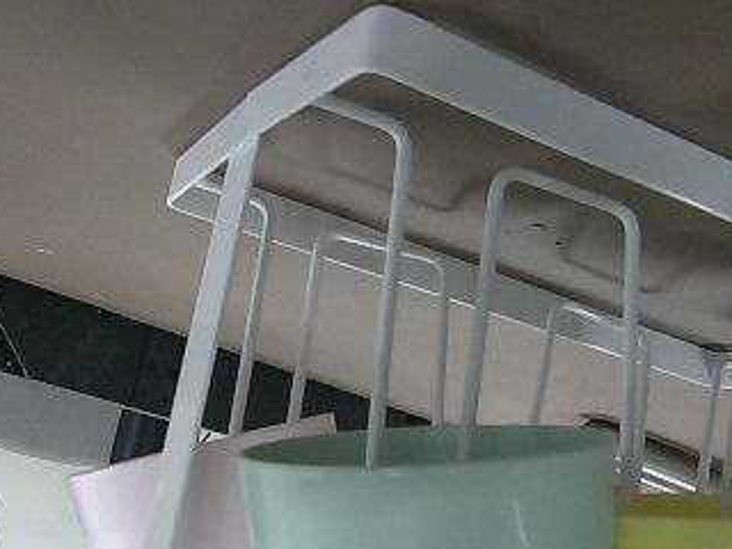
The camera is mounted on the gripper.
Q1. Depth estimate for the surface at (675, 106), please. Answer in mm. Roughly is fine. Answer in JSON.
A1. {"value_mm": 233}

Q2. Depth estimate for the surface at (184, 78), please. Answer in mm. Roughly is fine. Answer in JSON.
A2. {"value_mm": 265}

Q3. Depth estimate for the surface at (694, 309), please. Answer in mm. Roughly is fine. Answer in JSON.
A3. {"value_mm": 370}

Q4. Depth estimate for the surface at (506, 518), please. Answer in mm. Roughly is fine. Answer in JSON.
A4. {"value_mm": 177}

